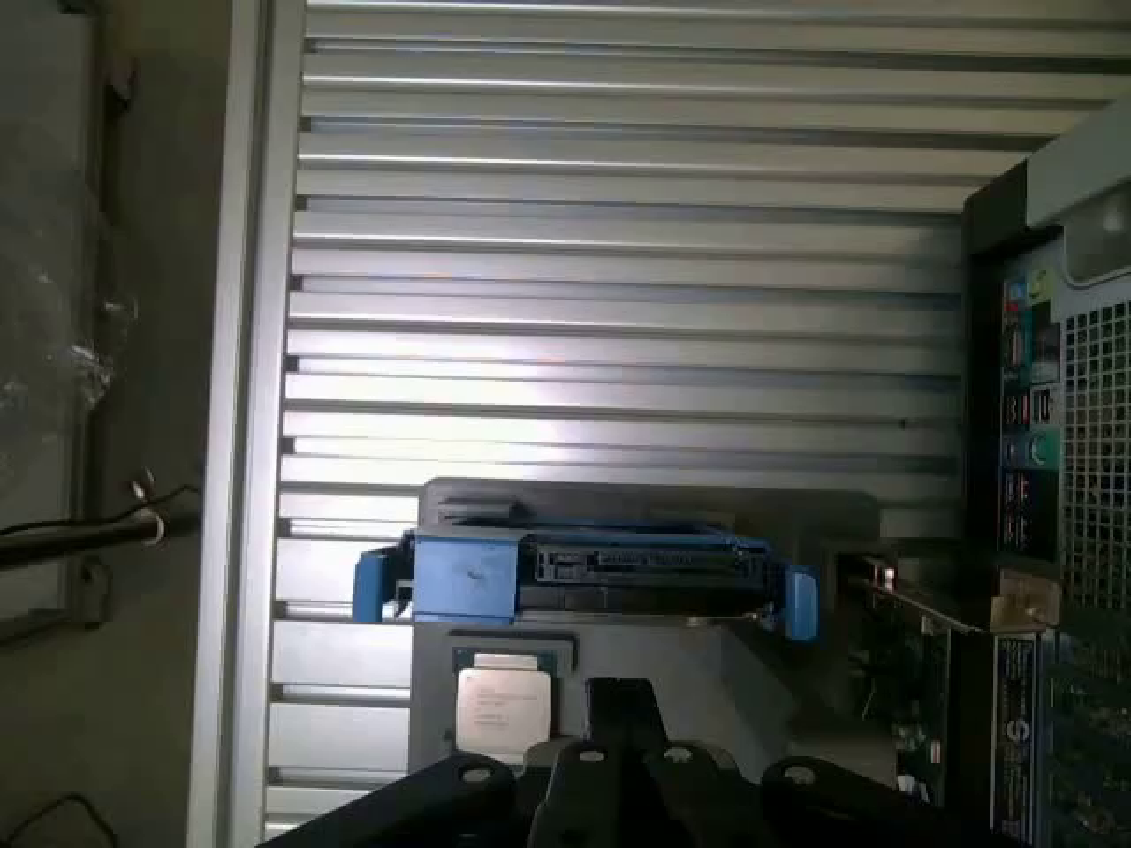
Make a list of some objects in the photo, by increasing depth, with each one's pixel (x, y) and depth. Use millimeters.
desktop computer tower: [1039, 726]; 300 mm
clear plastic bag: [66, 313]; 1051 mm

